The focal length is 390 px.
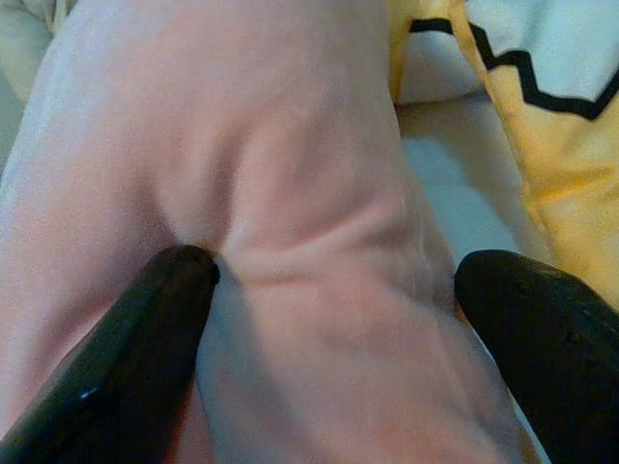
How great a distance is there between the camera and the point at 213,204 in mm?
94

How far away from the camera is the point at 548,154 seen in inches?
6.00

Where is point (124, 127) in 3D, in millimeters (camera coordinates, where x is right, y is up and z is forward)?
(-45, 25, 96)

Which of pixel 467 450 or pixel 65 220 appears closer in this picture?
pixel 467 450

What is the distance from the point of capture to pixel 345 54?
4.17 inches

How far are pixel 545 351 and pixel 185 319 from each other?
6.9 cm

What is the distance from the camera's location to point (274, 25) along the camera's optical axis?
0.322 feet

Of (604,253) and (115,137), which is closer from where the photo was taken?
(115,137)

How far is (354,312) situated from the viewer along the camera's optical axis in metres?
0.080

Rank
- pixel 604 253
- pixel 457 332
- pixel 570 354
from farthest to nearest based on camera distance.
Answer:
pixel 604 253
pixel 457 332
pixel 570 354

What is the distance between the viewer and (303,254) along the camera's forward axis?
89 millimetres

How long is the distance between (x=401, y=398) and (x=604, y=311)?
0.038m

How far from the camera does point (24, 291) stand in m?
0.093

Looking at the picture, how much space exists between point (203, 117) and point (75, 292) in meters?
0.049

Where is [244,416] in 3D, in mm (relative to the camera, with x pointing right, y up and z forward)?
(-13, -37, 79)

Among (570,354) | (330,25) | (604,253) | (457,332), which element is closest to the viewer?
(570,354)

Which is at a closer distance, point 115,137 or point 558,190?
point 115,137

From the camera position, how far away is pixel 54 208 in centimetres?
9.5

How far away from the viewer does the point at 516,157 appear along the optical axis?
163mm

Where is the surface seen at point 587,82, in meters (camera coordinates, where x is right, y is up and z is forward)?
(0.106, 0.056, 0.149)

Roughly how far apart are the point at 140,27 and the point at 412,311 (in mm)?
97

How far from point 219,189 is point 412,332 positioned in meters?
0.054
